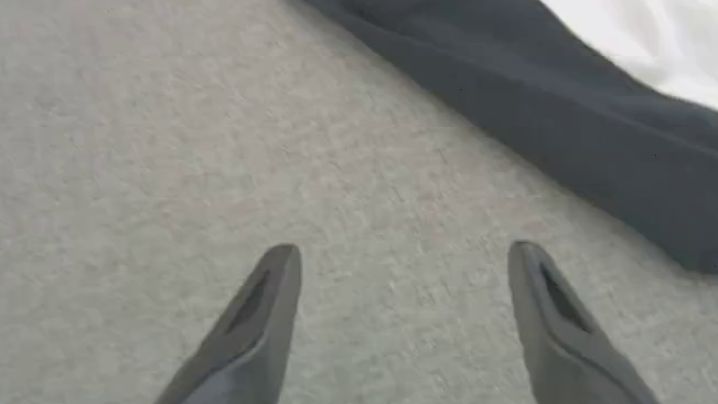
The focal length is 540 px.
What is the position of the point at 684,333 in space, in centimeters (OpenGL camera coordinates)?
(8.9, -3.6, -14.3)

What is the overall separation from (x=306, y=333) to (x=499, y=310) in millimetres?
55

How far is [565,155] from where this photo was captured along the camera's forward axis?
6.41 inches

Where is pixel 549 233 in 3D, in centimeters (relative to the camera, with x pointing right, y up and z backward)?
(5.6, -0.9, -15.8)

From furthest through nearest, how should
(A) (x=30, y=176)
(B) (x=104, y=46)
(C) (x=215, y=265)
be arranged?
(B) (x=104, y=46) > (A) (x=30, y=176) > (C) (x=215, y=265)

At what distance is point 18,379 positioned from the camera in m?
0.157

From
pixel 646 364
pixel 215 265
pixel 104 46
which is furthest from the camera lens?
pixel 104 46

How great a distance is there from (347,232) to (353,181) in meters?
0.017

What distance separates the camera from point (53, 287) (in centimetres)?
16.8

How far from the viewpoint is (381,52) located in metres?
0.188

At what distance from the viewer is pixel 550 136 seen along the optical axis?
0.164 m

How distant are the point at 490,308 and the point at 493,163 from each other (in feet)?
0.149

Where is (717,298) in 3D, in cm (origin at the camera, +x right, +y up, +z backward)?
(10.0, -2.7, -14.6)

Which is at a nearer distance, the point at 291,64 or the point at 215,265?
the point at 215,265

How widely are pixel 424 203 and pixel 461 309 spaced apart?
34 millimetres

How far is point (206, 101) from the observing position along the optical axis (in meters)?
0.190

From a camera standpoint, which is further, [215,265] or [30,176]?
[30,176]

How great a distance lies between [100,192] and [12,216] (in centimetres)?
3.0

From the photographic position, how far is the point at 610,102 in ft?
0.537

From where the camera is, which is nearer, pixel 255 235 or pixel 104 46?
pixel 255 235

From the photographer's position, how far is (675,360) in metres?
0.141

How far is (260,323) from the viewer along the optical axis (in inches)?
3.62

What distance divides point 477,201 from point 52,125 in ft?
0.488
